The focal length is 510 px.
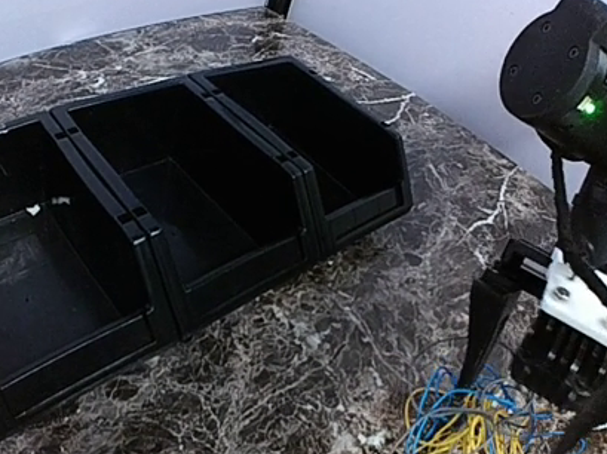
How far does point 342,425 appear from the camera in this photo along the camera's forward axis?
0.301 m

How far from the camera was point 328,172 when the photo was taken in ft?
1.569

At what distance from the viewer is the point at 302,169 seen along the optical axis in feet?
1.125

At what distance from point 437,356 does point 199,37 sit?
1.634 feet

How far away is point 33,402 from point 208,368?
4.45 inches

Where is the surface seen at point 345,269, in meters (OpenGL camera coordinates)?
(0.033, -0.033, -0.400)

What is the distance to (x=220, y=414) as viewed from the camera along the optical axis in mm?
284

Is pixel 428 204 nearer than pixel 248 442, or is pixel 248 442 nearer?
pixel 248 442

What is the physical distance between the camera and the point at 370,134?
43.1 cm

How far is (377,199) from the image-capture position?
0.405 meters

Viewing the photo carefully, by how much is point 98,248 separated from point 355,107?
24.6cm

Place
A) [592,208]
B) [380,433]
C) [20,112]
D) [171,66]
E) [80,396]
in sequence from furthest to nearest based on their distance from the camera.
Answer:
[171,66] → [20,112] → [380,433] → [80,396] → [592,208]

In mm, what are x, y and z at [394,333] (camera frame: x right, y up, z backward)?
(67, -78, -367)

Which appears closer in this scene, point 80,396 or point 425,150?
point 80,396

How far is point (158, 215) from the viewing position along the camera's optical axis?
0.383 m

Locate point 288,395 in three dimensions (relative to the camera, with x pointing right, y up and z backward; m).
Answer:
(-0.009, -0.105, -0.307)

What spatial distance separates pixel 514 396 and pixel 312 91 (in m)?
0.314

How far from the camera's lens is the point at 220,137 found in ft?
1.230

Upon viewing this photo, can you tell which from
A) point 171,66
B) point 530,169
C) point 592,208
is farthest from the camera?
point 530,169

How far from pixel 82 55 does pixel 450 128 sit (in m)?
0.464

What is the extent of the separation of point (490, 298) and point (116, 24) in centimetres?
59.6

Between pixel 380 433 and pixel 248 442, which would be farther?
pixel 380 433

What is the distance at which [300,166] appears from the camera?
34.3 centimetres
